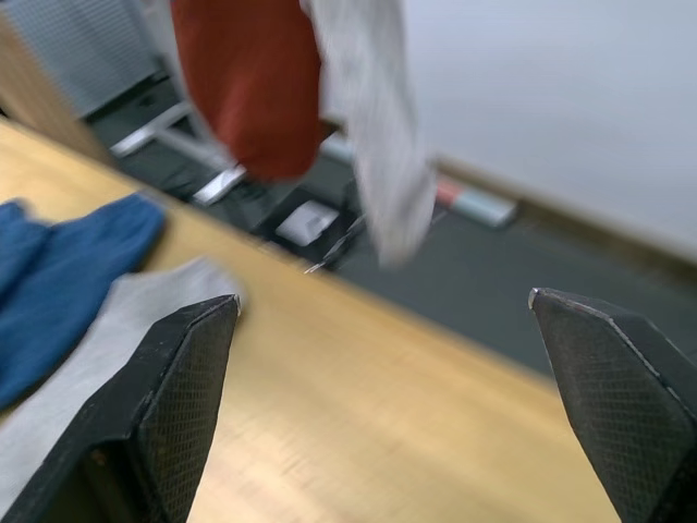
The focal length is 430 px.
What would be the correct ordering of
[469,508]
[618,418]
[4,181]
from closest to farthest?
[618,418] < [469,508] < [4,181]

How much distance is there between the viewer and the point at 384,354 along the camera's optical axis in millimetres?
250

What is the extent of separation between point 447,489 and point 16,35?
517 mm

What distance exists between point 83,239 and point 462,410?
294 millimetres

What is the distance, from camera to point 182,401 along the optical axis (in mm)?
71

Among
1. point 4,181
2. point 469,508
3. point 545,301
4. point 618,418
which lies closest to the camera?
point 618,418

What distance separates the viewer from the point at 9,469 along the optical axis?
0.233 metres

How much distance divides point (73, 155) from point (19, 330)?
0.207m

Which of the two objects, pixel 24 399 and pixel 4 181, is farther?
pixel 4 181

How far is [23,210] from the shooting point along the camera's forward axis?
13.94 inches

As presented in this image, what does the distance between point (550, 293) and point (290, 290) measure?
0.672 ft

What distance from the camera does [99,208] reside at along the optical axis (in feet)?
1.096

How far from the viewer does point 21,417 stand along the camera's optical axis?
0.797 feet

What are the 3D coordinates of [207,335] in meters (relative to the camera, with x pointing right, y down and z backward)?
(-0.028, 0.015, -0.084)

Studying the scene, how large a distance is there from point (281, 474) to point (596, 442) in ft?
0.594

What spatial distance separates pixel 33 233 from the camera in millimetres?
319

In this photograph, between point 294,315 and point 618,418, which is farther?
point 294,315

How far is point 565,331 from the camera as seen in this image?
0.296 feet

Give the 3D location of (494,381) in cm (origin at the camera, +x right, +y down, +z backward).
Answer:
(7.9, 6.6, -23.2)

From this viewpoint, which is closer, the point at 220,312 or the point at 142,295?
the point at 220,312

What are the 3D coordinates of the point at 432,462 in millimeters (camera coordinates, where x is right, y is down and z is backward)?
(41, 102, -213)

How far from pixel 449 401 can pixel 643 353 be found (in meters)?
0.174

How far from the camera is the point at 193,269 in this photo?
29.8cm
